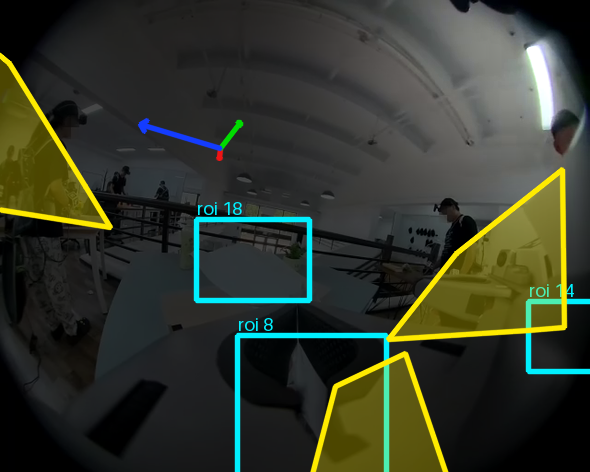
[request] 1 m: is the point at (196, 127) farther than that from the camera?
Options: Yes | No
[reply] Yes
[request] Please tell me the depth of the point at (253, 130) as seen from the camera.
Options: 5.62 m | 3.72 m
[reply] 3.72 m
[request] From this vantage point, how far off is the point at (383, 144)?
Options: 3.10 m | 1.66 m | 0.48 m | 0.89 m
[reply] 3.10 m
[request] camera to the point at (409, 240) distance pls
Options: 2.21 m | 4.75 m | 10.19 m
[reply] 4.75 m
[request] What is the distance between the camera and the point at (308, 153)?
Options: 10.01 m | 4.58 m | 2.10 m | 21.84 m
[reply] 4.58 m
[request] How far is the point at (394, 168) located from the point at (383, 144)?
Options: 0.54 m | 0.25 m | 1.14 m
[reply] 1.14 m
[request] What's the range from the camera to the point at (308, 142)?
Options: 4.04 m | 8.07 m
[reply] 4.04 m
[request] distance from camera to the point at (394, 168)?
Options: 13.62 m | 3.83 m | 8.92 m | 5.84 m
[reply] 3.83 m
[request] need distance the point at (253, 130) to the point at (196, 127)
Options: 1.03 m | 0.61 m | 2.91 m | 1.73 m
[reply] 1.73 m
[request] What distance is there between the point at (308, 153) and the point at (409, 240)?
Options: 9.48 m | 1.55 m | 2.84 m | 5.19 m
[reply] 5.19 m
